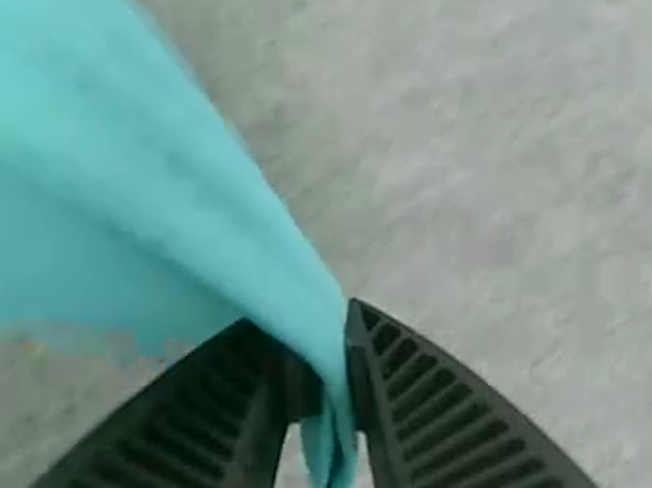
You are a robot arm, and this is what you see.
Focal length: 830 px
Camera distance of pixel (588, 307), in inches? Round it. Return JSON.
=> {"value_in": 15}
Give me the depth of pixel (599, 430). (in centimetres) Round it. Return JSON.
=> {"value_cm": 38}
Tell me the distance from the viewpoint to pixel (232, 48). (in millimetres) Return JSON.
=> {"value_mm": 265}
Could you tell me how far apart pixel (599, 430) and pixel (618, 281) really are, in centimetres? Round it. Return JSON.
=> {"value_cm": 7}
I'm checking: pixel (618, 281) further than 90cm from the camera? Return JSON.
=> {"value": false}
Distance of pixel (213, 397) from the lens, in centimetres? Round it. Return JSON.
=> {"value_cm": 11}
